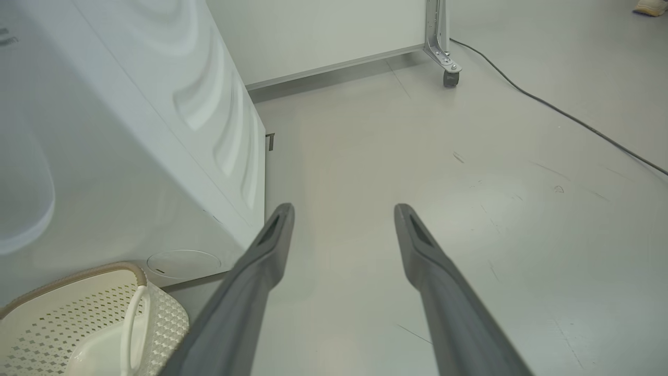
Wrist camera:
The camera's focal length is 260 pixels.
[INFO] farther target (pixel <174, 148>, pixel <478, 180>): Pixel <478, 180>.
[INFO] farther object (the basket at <79, 274> | the washer at <130, 130>): The basket.
[INFO] camera depth of pixel <220, 136>: 38.3cm.
[INFO] depth of pixel <403, 186>: 52.2cm.
